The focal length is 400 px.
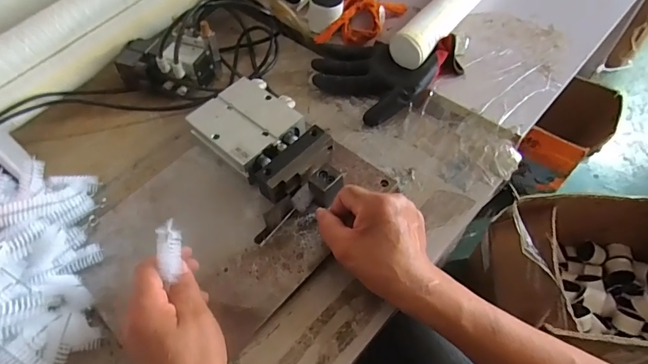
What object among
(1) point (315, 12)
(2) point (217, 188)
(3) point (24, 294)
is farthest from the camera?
(1) point (315, 12)

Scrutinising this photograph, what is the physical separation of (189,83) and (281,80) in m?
0.132

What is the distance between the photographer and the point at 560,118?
3.873ft

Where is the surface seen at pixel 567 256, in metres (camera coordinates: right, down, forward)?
(0.630, 0.192, 1.073)

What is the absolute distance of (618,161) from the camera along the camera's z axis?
136.4cm

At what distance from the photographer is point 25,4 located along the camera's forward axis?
1.812 ft

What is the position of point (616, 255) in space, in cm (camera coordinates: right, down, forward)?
(71.6, 18.0, 101.9)

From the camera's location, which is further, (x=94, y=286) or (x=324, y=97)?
(x=324, y=97)

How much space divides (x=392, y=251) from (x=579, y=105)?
1076 mm

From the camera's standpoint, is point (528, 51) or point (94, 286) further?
point (528, 51)

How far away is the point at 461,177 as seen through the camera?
0.478 meters

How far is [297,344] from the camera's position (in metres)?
0.380

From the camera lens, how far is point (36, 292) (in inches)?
13.70

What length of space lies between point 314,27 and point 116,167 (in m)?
0.349

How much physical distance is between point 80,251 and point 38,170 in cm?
9.8

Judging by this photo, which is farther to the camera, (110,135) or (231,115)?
(110,135)

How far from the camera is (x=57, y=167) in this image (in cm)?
52.4

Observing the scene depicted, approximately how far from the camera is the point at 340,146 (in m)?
0.500

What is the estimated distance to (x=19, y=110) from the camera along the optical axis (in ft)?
1.676

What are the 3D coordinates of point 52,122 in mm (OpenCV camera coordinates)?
(-384, -85, 555)

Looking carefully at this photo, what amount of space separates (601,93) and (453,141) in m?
0.889

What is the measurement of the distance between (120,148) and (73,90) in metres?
0.116

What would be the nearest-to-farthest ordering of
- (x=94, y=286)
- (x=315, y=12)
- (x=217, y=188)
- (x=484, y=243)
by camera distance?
(x=94, y=286) < (x=217, y=188) < (x=315, y=12) < (x=484, y=243)
